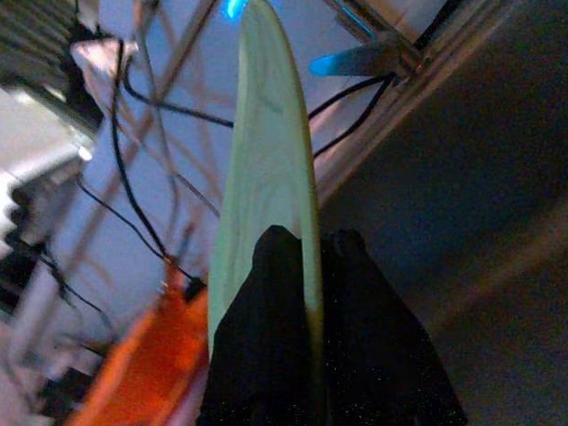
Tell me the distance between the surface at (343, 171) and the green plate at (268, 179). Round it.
Around 20 centimeters, point to point.
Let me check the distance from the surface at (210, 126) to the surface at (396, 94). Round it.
22 centimeters or so.
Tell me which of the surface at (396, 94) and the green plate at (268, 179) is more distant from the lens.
The surface at (396, 94) is deeper.
